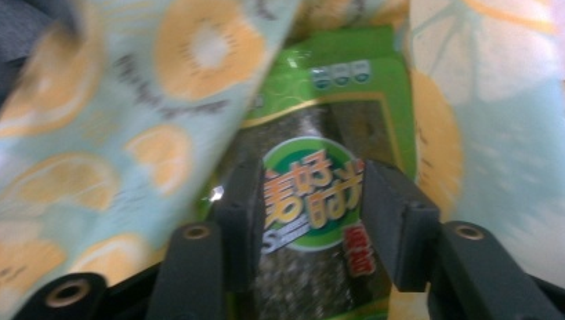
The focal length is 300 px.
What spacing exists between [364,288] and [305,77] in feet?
0.347

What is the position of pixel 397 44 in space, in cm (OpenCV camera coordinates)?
(6.0, -6.0, 15.5)

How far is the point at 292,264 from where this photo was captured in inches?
5.46

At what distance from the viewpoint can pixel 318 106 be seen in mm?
151

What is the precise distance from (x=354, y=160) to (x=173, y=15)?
102 mm

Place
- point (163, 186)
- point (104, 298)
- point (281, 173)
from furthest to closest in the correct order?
point (281, 173) > point (163, 186) > point (104, 298)

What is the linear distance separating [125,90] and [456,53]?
0.127 m

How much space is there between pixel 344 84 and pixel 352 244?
0.079 m

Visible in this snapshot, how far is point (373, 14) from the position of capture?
0.152 metres

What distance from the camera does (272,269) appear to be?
0.138 meters

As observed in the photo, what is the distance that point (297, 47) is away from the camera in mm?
157

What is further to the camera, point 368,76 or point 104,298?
point 368,76

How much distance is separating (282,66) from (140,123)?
0.244 feet

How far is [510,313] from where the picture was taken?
0.154ft

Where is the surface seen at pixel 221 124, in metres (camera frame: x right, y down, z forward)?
(-0.024, -0.014, 0.118)

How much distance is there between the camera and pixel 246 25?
128 millimetres

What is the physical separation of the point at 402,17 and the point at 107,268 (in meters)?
0.169

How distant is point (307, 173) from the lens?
14.5 centimetres

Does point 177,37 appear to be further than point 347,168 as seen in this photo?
No

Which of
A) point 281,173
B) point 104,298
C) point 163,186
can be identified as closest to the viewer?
point 104,298

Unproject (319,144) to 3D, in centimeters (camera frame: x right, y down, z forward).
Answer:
(1.8, -0.8, 14.8)

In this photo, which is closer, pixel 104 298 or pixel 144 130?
pixel 104 298

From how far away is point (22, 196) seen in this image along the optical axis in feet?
0.408
